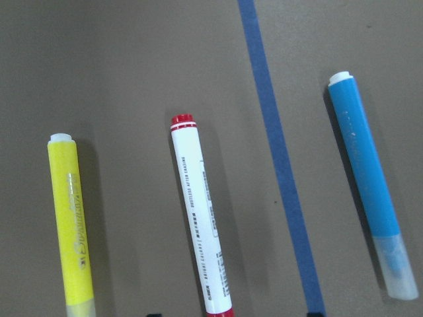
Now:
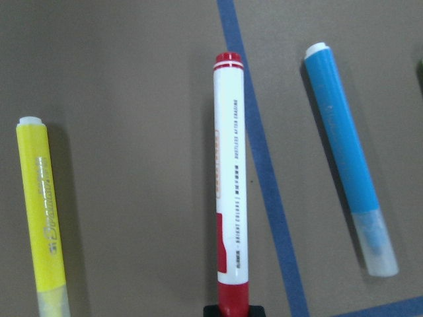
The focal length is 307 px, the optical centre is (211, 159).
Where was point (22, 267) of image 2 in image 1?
[49, 281]
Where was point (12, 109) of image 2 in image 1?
[43, 126]
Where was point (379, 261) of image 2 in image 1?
[399, 285]
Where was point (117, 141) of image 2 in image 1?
[145, 159]
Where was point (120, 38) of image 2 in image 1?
[150, 60]
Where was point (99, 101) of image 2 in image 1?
[128, 120]
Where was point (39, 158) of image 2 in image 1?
[70, 174]
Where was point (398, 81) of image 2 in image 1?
[417, 109]
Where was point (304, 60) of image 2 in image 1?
[328, 87]
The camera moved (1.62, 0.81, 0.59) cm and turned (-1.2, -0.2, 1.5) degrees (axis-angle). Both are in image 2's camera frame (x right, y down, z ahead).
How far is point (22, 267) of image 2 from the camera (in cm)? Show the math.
In image 1: (49, 281)
Lens distortion: small
Corrected for the turn = (49, 281) rotated by (1.2, 0.2, -1.5) degrees = (55, 278)
Parallax in x = 55 − 22 = 33 px
Pixels from centre = 55 − 211 = -156 px
Depth = (focal length × move right − pixels from centre × move ahead) / parallax = (307 × 1.62 − (-156) × 0.59) / 33 = (497.34 − (-92.04)) / 33 = 589.38 / 33 = 17.9 cm
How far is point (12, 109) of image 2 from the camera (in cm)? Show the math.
In image 1: (43, 126)
Lens distortion: small
Corrected for the turn = (43, 126) rotated by (1.2, 0.2, -1.5) degrees = (43, 124)
Parallax in x = 43 − 12 = 31 px
Pixels from centre = 43 − 211 = -168 px
Depth = (focal length × move right − pixels from centre × move ahead) / parallax = (307 × 1.62 − (-168) × 0.59) / 31 = (497.34 − (-99.12)) / 31 = 596.46 / 31 = 19.2 cm
